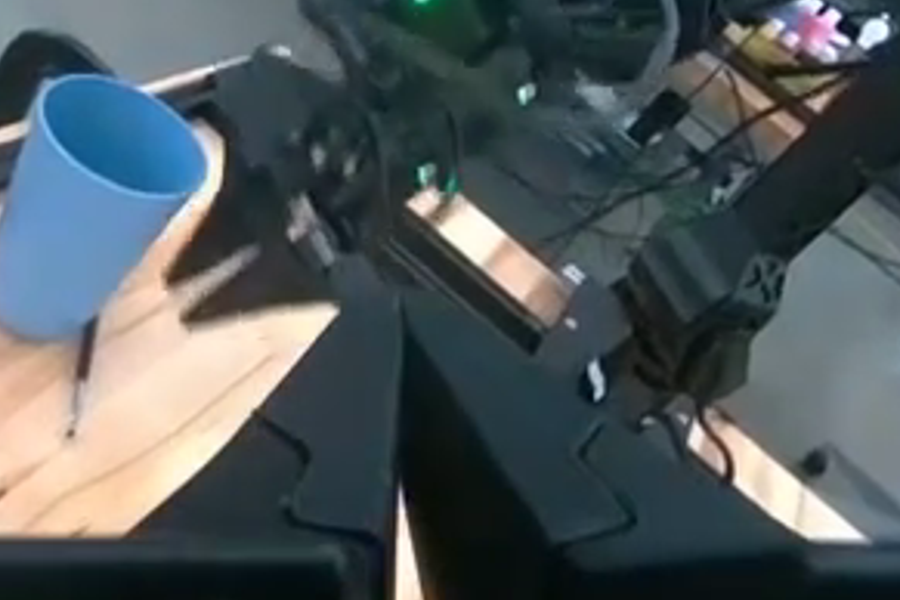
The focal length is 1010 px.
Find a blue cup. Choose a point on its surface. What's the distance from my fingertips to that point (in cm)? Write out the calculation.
Where the fingertips would meet: at (414, 339), depth ≈ 11.0 cm
Blue cup: at (44, 252), depth ≈ 47.3 cm
Ahead = object depth - fingertip depth = 47.3 - 11.0 = 36.3 cm
Right of the fingertips ≈ -14.1 cm
Down from the fingertips ≈ 2.2 cm
Distance = √(ahead² + right² + down²) = √(36.3² + (-14.1)² + 2.2²) = 39.0 cm
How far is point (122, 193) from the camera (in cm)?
44.4
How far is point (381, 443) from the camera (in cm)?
7.0
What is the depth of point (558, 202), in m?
2.698
